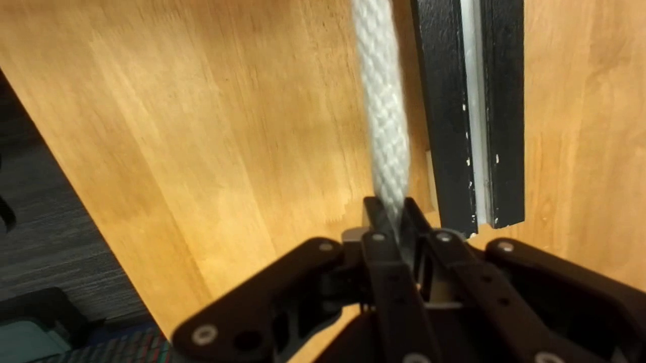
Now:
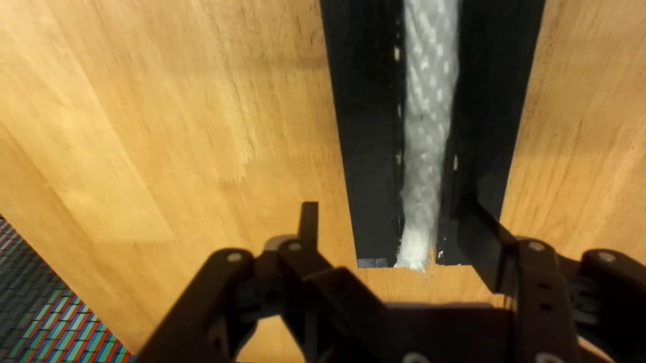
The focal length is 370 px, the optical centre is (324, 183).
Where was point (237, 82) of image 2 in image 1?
[344, 149]
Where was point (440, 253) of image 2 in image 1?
[496, 220]
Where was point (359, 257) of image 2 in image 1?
hidden
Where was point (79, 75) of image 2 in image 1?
[239, 164]
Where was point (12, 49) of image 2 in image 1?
[197, 155]
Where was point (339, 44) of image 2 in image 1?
[437, 109]
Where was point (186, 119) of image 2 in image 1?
[308, 180]
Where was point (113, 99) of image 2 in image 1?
[259, 176]
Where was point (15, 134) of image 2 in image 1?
[178, 218]
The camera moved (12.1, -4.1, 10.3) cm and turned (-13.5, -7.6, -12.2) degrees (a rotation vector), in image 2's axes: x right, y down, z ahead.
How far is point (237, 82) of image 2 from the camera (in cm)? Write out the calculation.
Same point in image 1: (344, 149)
Lens distortion: small
With the camera's turn undone = (344, 149) rotated by (13.5, 7.6, 12.2) degrees = (413, 67)
Shift in x = 413 - 237 = 176 px
Pixels from centre = 413 - 324 = 89 px
Depth = (focal length * move right - pixels from centre * move ahead) / shift = (370 * 12.1 - 89 * 10.3) / 176 = (4477 - 916.7) / 176 = 3560.3 / 176 = 20.2 cm
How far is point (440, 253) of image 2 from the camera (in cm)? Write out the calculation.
Same point in image 1: (496, 220)
Lens distortion: small
With the camera's turn undone = (496, 220) rotated by (13.5, 7.6, 12.2) degrees = (555, 176)
Shift in x = 555 - 440 = 115 px
Pixels from centre = 555 - 324 = 231 px
Depth = (focal length * move right - pixels from centre * move ahead) / shift = (370 * 12.1 - 231 * 10.3) / 115 = (4477 - 2379.3) / 115 = 2097.7 / 115 = 18.2 cm
